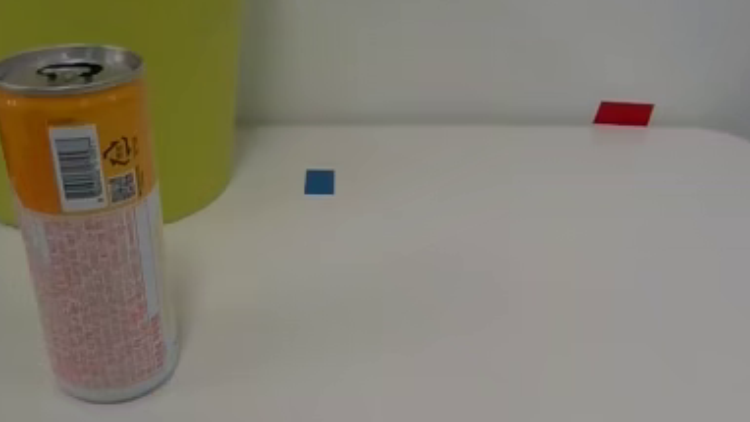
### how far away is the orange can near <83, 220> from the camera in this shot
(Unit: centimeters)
Somewhere near 26.8 centimeters.

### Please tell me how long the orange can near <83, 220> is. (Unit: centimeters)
Looks like 13.9 centimeters.

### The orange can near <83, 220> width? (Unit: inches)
Close to 2.0 inches.

